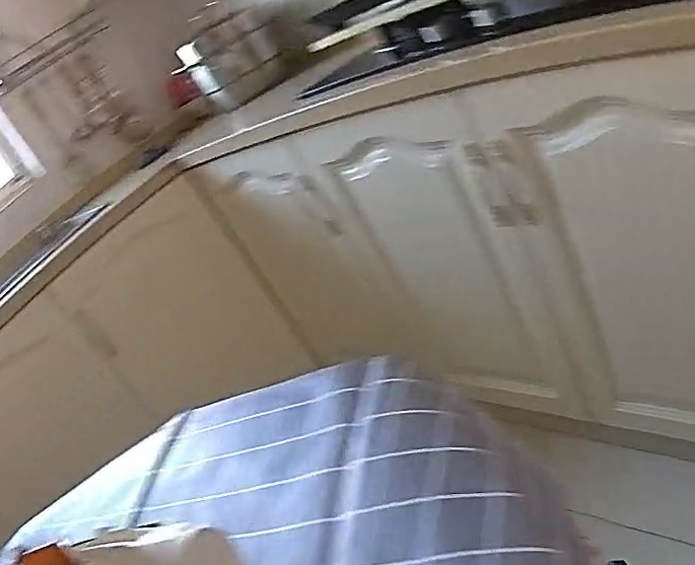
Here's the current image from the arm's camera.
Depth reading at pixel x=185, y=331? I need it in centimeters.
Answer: 144.6 cm
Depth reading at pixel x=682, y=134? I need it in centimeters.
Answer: 64.4 cm
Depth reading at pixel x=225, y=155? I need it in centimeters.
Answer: 131.1 cm
